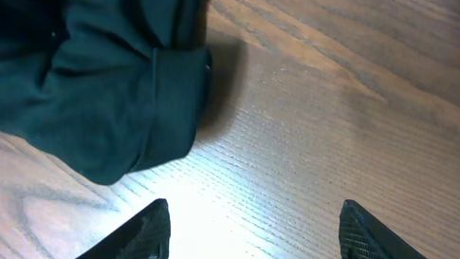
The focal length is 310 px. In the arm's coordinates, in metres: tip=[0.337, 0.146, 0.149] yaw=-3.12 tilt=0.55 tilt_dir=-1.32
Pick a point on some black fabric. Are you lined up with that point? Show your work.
Black fabric: at (101, 98)
Spot straight below the gripper: (282, 174)
Error right in the image ≈ -0.143 m
Error up in the image ≈ 0.060 m
Image right, in the arm's axes = (cos(yaw), sin(yaw)) = (cos(-3.12), sin(-3.12)) = (-1.000, -0.022)
Image up, in the arm's axes = (-sin(yaw), cos(yaw)) = (0.022, -1.000)
Move = error right × image right + error up × image up = -0.143 × (-1.000, -0.022) + 0.060 × (0.022, -1.000) = (0.144, -0.057) m
Target = tip + move = (0.337, 0.146) + (0.144, -0.057) = (0.481, 0.089) m
Distance to move = √(0.144² + (-0.057)²) = 0.155 m
Lined up (within 0.02 m)? 0.155 ≥ 0.02, so no
